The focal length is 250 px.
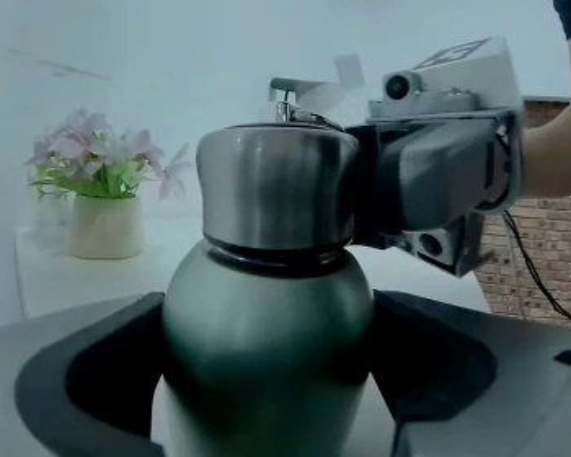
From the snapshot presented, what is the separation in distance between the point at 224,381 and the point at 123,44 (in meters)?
0.589

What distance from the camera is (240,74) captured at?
655 millimetres

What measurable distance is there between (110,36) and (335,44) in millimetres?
1374

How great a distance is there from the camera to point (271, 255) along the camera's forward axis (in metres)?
0.083

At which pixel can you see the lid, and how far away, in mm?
(278, 185), 73 mm

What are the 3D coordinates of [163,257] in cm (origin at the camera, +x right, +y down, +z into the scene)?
(-16.7, 4.4, 32.2)

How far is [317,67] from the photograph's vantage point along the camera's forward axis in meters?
1.080

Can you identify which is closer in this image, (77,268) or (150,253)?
(77,268)

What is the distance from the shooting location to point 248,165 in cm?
7.2

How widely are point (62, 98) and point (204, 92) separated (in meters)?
0.353

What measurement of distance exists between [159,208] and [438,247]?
1.840 ft

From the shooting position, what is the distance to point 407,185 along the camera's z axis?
0.209 feet

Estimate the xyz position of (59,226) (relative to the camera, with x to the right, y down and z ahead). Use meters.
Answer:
(-0.388, 0.015, 0.334)

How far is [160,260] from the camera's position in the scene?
1.012 feet

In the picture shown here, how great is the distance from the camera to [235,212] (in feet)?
0.259

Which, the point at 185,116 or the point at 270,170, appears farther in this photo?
the point at 185,116

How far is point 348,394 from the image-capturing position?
97mm

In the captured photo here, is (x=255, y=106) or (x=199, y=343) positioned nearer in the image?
(x=199, y=343)
